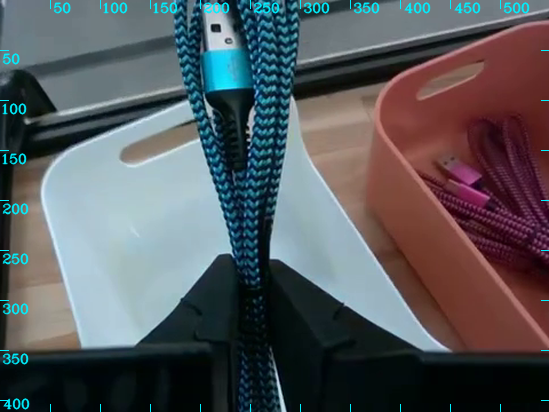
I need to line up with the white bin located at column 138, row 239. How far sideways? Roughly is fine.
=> Compared with the fingertips, the white bin located at column 138, row 239 sits off to the side by 6 cm to the left.
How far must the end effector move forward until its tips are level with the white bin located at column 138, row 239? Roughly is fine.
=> In the pointing direction, the distance still to close between the jaws and the white bin located at column 138, row 239 is 12 cm.
